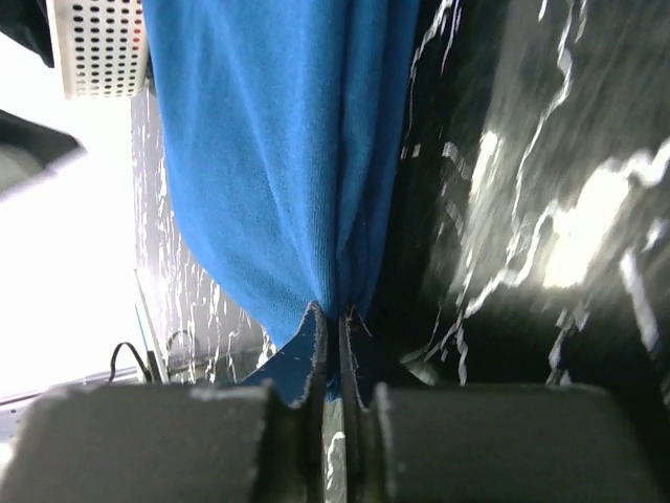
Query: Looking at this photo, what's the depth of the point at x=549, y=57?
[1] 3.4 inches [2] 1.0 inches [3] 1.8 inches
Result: [1] 3.4 inches
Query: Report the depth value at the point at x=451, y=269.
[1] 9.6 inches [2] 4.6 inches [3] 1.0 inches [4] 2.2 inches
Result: [2] 4.6 inches
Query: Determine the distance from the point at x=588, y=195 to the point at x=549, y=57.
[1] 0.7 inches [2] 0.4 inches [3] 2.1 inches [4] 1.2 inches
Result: [4] 1.2 inches
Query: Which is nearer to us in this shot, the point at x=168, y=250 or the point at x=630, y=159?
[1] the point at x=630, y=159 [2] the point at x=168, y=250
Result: [1] the point at x=630, y=159
